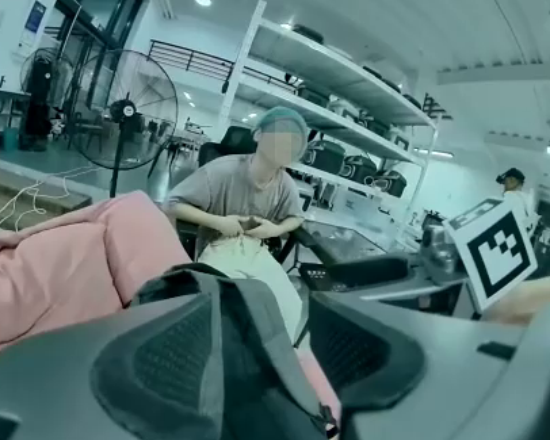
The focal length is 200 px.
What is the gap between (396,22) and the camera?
4.844 ft

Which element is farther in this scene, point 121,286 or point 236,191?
point 236,191

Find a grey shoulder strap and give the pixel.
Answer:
[264, 316]

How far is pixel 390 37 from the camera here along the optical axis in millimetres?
1631

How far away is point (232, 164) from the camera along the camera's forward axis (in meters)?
0.80

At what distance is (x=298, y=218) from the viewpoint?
1.10 metres

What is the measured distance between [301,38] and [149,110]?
3.826ft

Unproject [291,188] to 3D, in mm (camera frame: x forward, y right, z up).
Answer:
(1007, 85, 154)

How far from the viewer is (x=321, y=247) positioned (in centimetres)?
113.0

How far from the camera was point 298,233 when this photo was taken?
1099mm

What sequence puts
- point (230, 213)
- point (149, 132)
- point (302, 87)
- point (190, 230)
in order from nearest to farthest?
point (190, 230) → point (230, 213) → point (149, 132) → point (302, 87)

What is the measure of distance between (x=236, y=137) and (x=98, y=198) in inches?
67.23

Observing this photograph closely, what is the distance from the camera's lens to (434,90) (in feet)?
7.13

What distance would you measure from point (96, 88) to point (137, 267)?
57.63 inches

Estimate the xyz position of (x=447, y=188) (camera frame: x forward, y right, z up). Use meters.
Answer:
(4.646, 4.695, 0.709)

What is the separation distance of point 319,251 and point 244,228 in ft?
1.49

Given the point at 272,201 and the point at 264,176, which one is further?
the point at 272,201

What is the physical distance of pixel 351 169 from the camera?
1.78m
